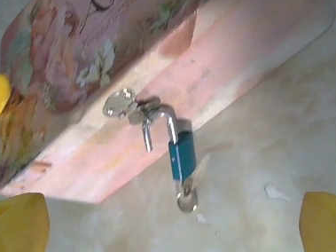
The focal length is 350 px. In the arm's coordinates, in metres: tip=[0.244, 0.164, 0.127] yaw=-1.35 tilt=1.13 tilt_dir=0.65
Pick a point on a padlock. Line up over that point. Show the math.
Padlock: at (182, 156)
Going straight down, the gripper lands at: (331, 239)
Offset right in the image ≈ -0.072 m
Offset up in the image ≈ 0.051 m
Image right, in the arm's axes = (cos(yaw), sin(yaw)) = (cos(-1.35), sin(-1.35)) = (0.219, -0.976)
Image up, in the arm's axes = (-sin(yaw), cos(yaw)) = (0.976, 0.219)
Move = offset right × image right + offset up × image up = -0.072 × (0.219, -0.976) + 0.051 × (0.976, 0.219) = (0.034, 0.081) m
New position = tip + move = (0.244, 0.164) + (0.034, 0.081) = (0.278, 0.245) m
Distance to move = √(0.034² + 0.081²) = 0.088 m
Lined up to begin with (within 0.02 m)? 0.088 ≥ 0.02, so no
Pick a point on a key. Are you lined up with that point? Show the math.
Key: at (188, 199)
Going straight down, the gripper lands at: (331, 239)
Offset right in the image ≈ -0.087 m
Offset up in the image ≈ 0.031 m
Image right, in the arm's axes = (cos(yaw), sin(yaw)) = (cos(-1.35), sin(-1.35)) = (0.219, -0.976)
Image up, in the arm's axes = (-sin(yaw), cos(yaw)) = (0.976, 0.219)
Move = offset right × image right + offset up × image up = -0.087 × (0.219, -0.976) + 0.031 × (0.976, 0.219) = (0.011, 0.092) m
New position = tip + move = (0.244, 0.164) + (0.011, 0.092) = (0.255, 0.256) m
Distance to move = √(0.011² + 0.092²) = 0.093 m
Lined up (within 0.02 m)? 0.093 ≥ 0.02, so no
